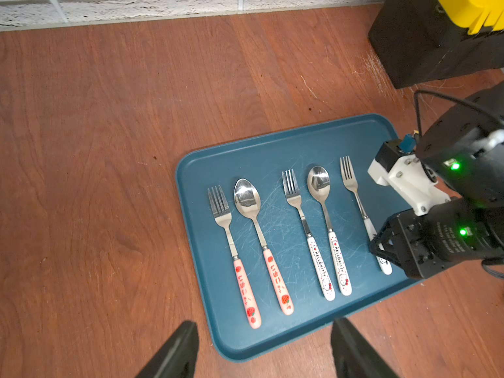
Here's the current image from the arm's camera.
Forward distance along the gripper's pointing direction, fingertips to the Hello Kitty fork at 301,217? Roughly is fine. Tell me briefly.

The Hello Kitty fork at 301,217: 22 cm.

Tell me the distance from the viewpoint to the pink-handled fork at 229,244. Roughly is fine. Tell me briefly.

About 30 cm from the camera.

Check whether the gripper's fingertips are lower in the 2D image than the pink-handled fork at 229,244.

Yes.

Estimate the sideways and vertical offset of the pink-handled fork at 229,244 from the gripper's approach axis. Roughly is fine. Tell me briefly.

The gripper should go 5 cm left and 10 cm down.

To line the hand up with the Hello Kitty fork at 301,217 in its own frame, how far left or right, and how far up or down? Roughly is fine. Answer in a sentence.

It's 5 cm right and 8 cm down in the gripper's frame.

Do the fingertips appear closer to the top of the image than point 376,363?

Yes.

